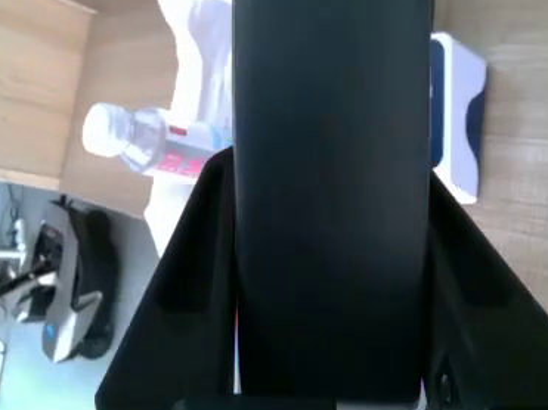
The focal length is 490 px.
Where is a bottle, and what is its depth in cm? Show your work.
Pixel: (164, 146)
Edge pixels: (143, 172), (163, 109)
Size in the image = √((163 - 143)² + (172 - 109)²) = 66 px
Physical size ≈ 5.4 cm
Depth = focal length × physical size / size in the image = 490 × 5.4 / 66 = 40.1 cm
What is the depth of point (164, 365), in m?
0.071
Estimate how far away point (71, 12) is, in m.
0.846
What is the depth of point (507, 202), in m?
0.339
